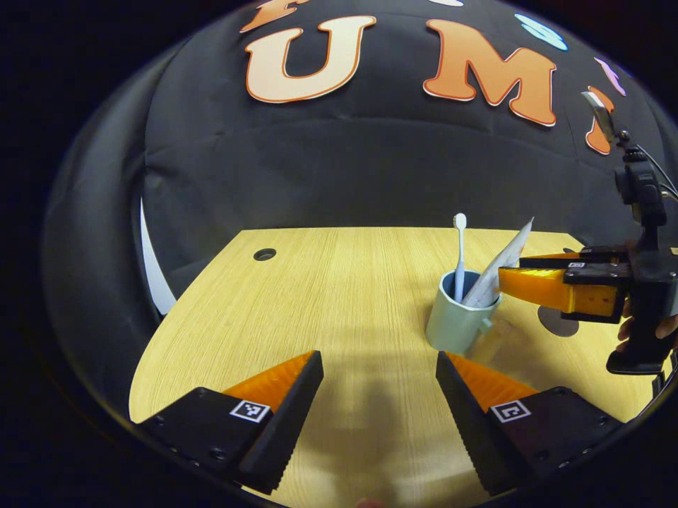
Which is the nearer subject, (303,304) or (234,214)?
(303,304)

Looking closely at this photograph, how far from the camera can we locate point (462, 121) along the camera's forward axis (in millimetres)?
372

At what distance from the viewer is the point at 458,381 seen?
90mm

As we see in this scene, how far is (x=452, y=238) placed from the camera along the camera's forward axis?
1.681 ft

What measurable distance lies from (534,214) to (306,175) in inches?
26.26

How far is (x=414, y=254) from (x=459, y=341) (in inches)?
10.92

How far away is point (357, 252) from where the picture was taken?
1.621 feet

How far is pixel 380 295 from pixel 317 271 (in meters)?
0.14

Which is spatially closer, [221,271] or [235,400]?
[235,400]

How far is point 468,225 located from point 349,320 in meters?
0.45

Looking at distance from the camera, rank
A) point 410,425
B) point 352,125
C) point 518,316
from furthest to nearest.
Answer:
point 352,125
point 518,316
point 410,425

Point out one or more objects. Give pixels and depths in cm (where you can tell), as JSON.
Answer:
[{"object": "light wood-grain desk", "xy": [323, 283], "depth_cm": 42.2}, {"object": "white toothbrush", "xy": [460, 247]}]

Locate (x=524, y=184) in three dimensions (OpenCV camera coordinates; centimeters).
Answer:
(49.3, -22.6, 43.5)

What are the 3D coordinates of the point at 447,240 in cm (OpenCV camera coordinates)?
(26.4, -3.8, 50.7)

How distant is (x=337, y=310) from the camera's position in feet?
1.17

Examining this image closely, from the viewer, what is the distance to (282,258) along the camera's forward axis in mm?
501

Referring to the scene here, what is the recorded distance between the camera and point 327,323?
0.33 metres

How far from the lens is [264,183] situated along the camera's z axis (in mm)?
516
